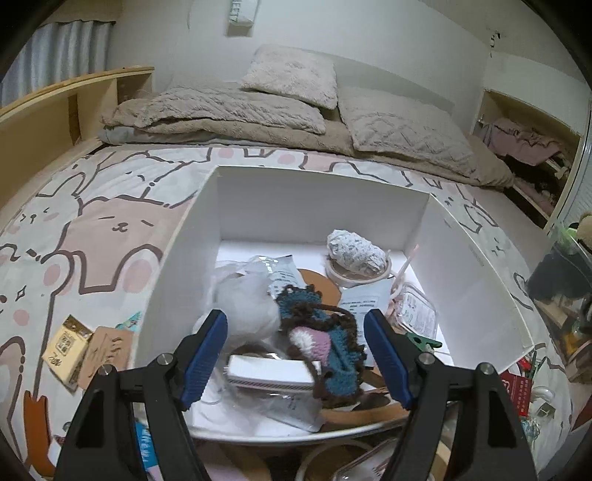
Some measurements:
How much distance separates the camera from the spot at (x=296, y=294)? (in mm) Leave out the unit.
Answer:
207
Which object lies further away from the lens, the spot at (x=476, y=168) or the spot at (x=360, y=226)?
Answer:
spot at (x=476, y=168)
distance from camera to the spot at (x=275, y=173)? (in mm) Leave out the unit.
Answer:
261
